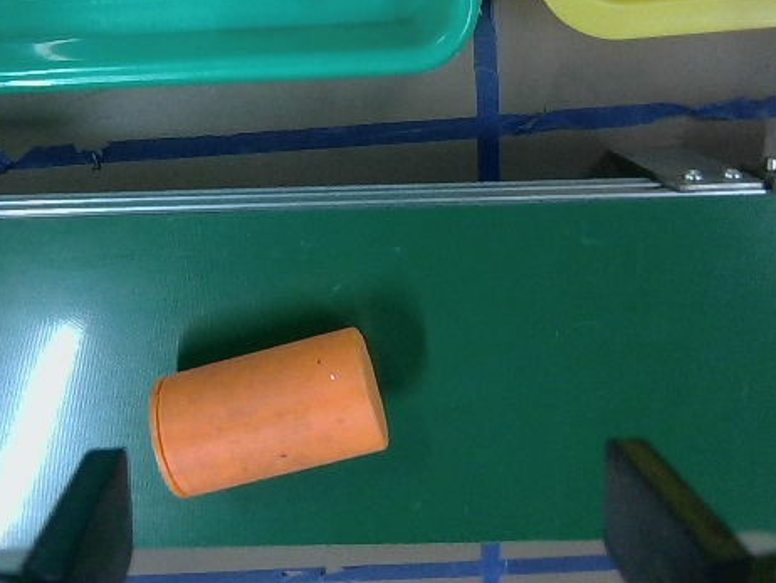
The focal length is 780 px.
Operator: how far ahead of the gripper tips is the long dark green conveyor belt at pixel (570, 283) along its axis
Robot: The long dark green conveyor belt at pixel (570, 283) is 0.140m ahead.
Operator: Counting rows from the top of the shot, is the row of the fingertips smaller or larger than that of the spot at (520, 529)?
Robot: The row number is smaller for the fingertips.
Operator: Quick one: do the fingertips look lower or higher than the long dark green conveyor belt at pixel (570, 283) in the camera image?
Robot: In the camera image, the fingertips appear lower than the long dark green conveyor belt at pixel (570, 283).
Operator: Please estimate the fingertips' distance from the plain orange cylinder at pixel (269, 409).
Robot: The fingertips are 0.126m from the plain orange cylinder at pixel (269, 409).
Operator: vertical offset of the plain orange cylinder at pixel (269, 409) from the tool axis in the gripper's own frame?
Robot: The TCP, moving up or down in the gripper's frame to center on the plain orange cylinder at pixel (269, 409), needs to go 0.038m down.
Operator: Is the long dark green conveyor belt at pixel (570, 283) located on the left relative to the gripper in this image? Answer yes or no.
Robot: No
